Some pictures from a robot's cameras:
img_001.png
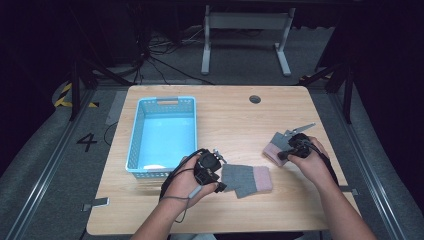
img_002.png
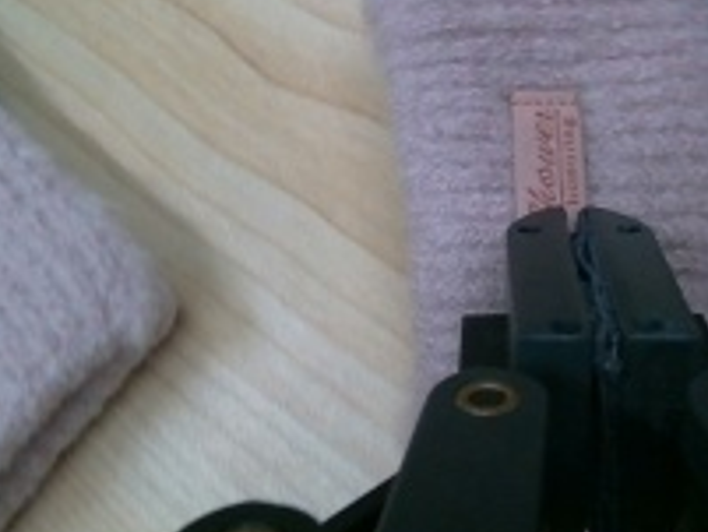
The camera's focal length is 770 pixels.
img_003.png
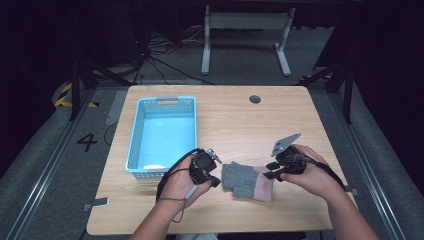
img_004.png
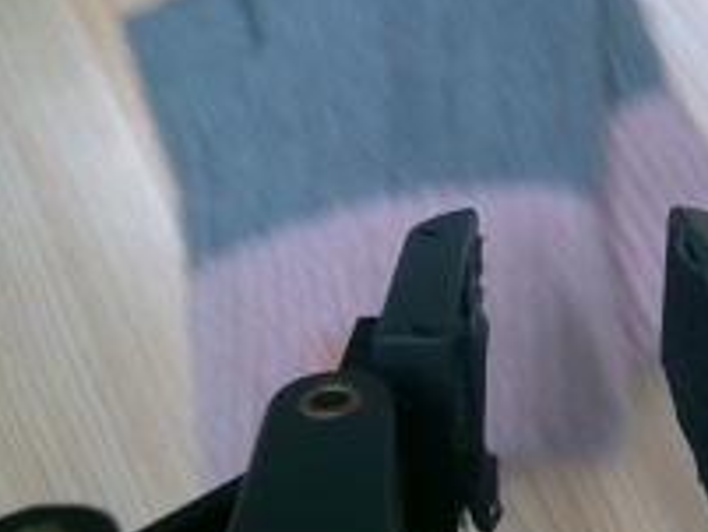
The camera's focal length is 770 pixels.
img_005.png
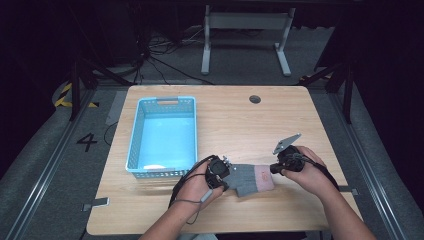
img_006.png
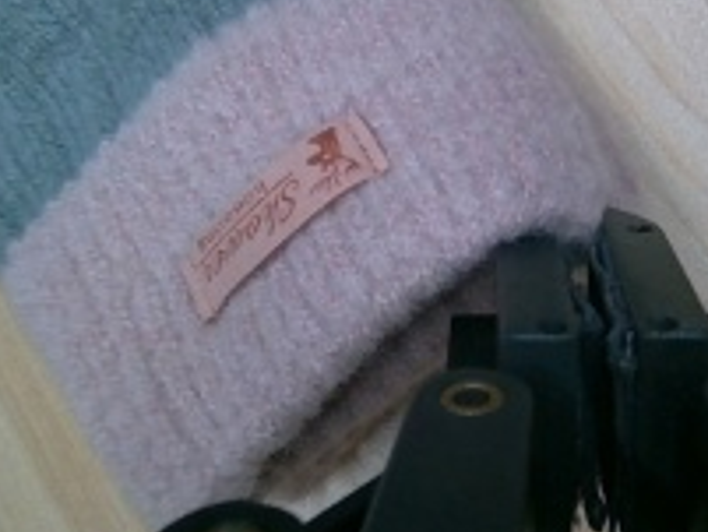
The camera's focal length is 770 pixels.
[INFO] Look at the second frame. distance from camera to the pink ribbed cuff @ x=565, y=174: 9.9 centimeters
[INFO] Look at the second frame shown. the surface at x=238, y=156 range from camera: 13.9 centimeters
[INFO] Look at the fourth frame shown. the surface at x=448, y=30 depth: 17.0 centimeters
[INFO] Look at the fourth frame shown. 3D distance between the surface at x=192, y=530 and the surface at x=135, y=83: 14.8 centimeters
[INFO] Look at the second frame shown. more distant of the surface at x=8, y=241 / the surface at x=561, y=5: the surface at x=8, y=241
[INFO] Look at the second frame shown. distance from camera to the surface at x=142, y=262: 12.7 centimeters
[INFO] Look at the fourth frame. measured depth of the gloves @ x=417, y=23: 17.2 centimeters
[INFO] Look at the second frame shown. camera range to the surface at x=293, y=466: 12.8 centimeters
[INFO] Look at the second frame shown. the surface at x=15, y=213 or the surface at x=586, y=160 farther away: the surface at x=15, y=213
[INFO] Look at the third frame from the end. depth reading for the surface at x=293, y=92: 17.6 centimeters
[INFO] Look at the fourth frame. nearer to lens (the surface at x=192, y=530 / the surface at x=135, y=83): the surface at x=192, y=530
